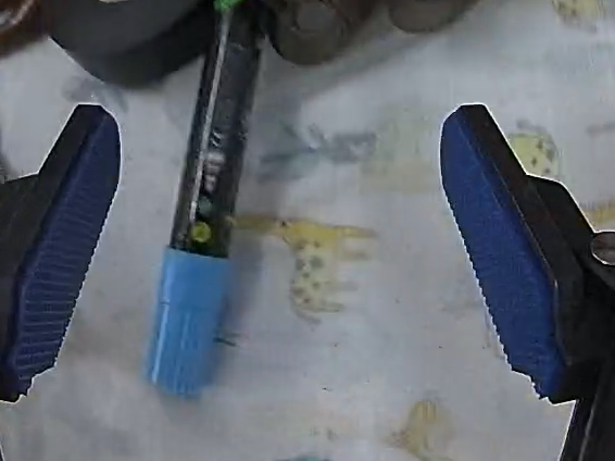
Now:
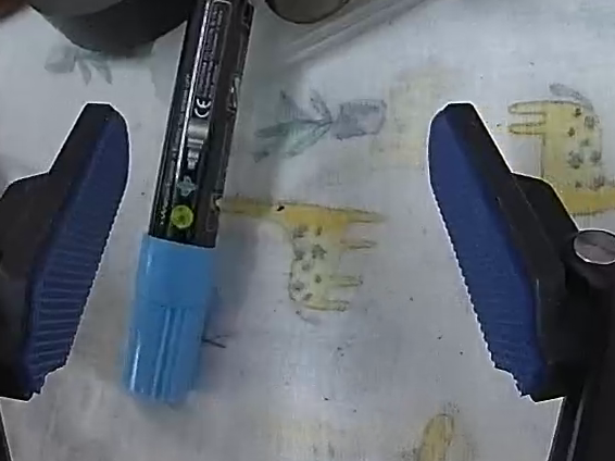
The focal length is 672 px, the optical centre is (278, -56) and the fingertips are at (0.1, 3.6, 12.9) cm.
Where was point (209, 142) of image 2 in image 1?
[224, 168]
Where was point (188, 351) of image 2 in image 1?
[204, 349]
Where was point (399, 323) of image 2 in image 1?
[387, 322]
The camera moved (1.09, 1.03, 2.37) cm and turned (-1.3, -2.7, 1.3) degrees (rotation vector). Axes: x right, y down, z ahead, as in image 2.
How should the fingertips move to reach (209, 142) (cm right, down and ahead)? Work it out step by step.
Match in image 1: (224, 168)
Lens distortion: small
Corrected for the turn = (224, 168) rotated by (1.3, 2.7, -1.3) degrees = (261, 151)
Parallax in x = 261 - 209 = 52 px
Pixels from centre = 261 - 278 = -17 px
Depth = (focal length * move right - pixels from centre * move ahead) / parallax = (672 * 1.09 - (-17) * 2.37) / 52 = (732.48 - (-40.29)) / 52 = 772.77 / 52 = 14.9 cm
Right of the camera ~ -1.6 cm
Down from the camera ~ 4.5 cm
Offset = (right, down, depth) - fingertips = (-1.6, 4.5, 14.9) - (0.1, 3.6, 12.9) = (-1.7, 0.9, 2.0) cm
Between the fingers? no
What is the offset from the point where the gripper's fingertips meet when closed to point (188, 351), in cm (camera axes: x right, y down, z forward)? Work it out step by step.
Match in image 1: (204, 349)
Lens distortion: significant, but it mostly cancels in the depth
Corrected for the turn = (204, 349) rotated by (1.3, 2.7, -1.3) degrees = (246, 328)
Parallax in x = 246 - 188 = 58 px
Pixels from centre = 246 - 278 = -32 px
Depth = (focal length * move right - pixels from centre * move ahead) / parallax = (672 * 1.09 - (-32) * 2.37) / 58 = (732.48 - (-75.84)) / 58 = 808.32 / 58 = 13.9 cm
Right of the camera ~ -2.1 cm
Down from the camera ~ 9.8 cm
Offset = (right, down, depth) - fingertips = (-2.1, 9.8, 13.9) - (0.1, 3.6, 12.9) = (-2.2, 6.2, 1.0) cm
Between the fingers? no
